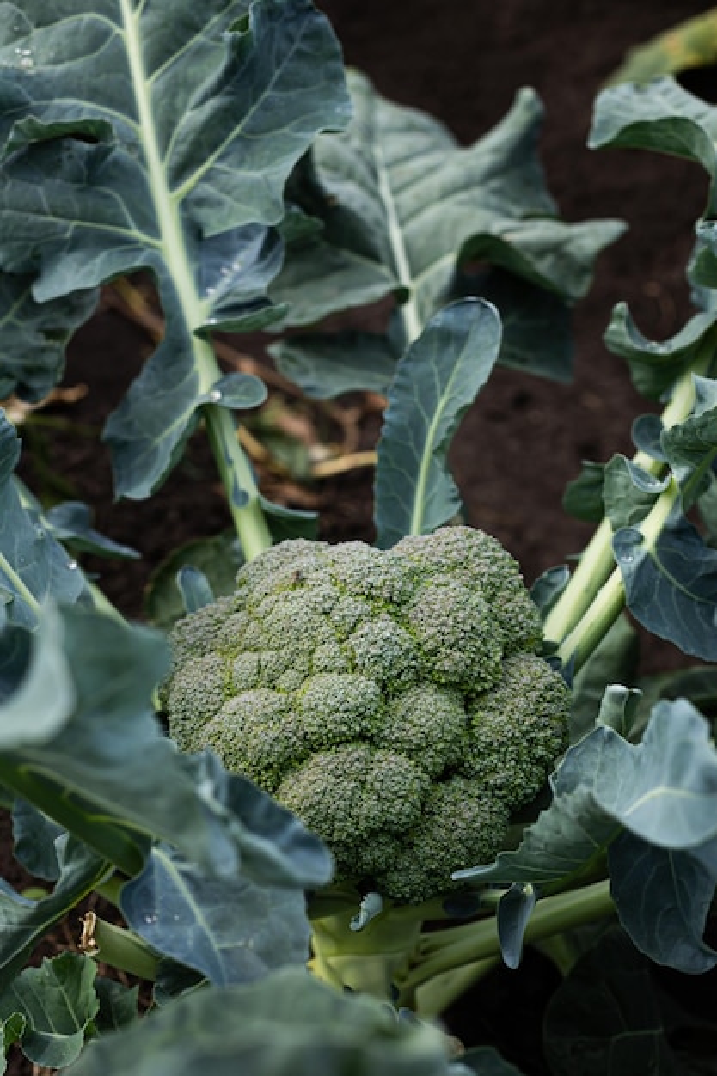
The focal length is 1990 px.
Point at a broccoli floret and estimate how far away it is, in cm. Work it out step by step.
Position in the image: (379, 698)
Endpoints: (183, 619), (547, 770)
Size in pixels = sqrt((547 - 183)**2 + (770 - 619)**2) = 394 px
True size ~ 14.7 cm
Distance from the camera = focal length * true size / size in pixels = 1990 * 14.7 / 394 = 74.2 cm
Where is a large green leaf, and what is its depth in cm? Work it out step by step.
Position in the image: (430, 231)
Endpoints: (289, 248), (619, 231)
Size in pixels = sqrt((619 - 289)**2 + (248 - 231)**2) = 330 px
True size ~ 15.9 cm
Distance from the camera = focal length * true size / size in pixels = 1990 * 15.9 / 330 = 95.9 cm
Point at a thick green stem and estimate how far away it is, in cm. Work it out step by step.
Position in the image: (487, 935)
Endpoints: (401, 980), (609, 894)
Size in pixels = sqrt((609 - 401)**2 + (980 - 894)**2) = 225 px
True size ~ 8.9 cm
Distance from the camera = focal length * true size / size in pixels = 1990 * 8.9 / 225 = 78.7 cm
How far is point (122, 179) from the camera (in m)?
0.871
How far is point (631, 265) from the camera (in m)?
1.247
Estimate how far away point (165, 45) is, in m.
0.873
